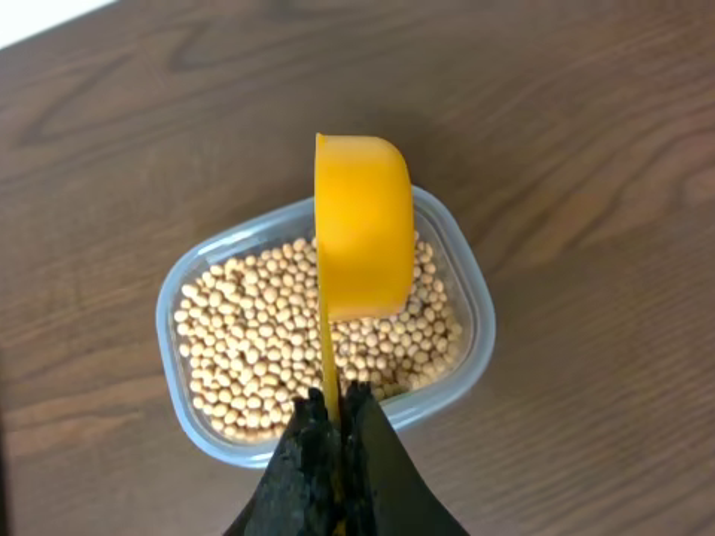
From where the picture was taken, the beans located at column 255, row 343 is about 24 cm away.
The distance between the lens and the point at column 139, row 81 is 38 cm.
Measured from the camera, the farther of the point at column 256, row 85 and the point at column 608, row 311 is the point at column 256, row 85.
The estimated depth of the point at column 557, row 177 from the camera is 33 cm.
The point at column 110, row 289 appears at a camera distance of 32 cm.
